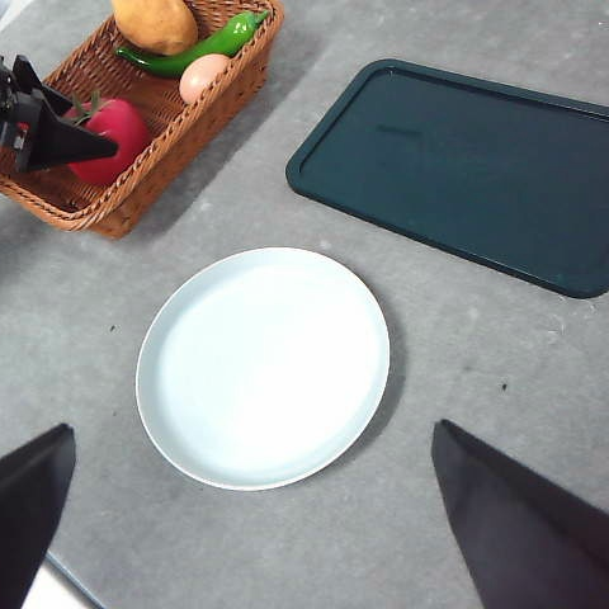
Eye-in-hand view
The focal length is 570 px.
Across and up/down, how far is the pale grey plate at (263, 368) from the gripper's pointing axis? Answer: Right by 0.3 inches, down by 4.8 inches.
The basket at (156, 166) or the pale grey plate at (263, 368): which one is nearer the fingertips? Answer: The pale grey plate.
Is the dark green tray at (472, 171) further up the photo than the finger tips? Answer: Yes.
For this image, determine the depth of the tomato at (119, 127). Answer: Approximately 19.7 inches.
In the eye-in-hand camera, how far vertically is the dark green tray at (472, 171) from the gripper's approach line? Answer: Up by 0.2 inches.
